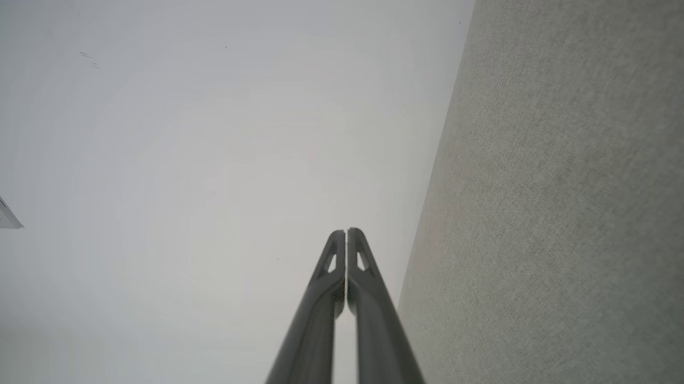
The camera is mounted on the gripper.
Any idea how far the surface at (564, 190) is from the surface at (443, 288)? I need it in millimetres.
approx 218 millimetres
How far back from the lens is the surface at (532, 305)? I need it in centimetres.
About 18.0 centimetres.
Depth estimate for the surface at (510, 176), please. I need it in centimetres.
Maybe 20.9 centimetres.
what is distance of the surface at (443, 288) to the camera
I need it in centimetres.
The camera is 33.5 centimetres from the surface at (443, 288).
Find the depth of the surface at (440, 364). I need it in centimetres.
It's about 33.5 centimetres away.
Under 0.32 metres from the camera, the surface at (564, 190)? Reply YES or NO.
YES
